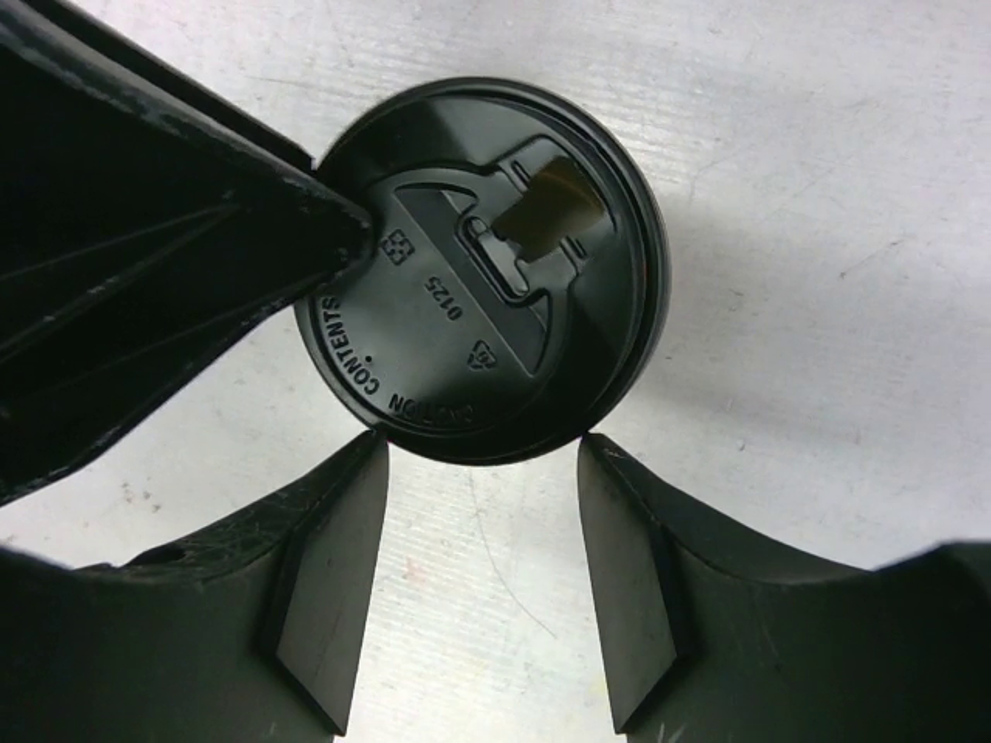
Forward gap along the gripper's pointing direction between gripper tips and the black lid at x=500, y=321 in centimetres? Format: JSON -> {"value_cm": 1.2}
How much lateral travel brings the tool tip in line with the black lid in centimetres? Format: JSON Positive means left. -> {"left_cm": -0.5}
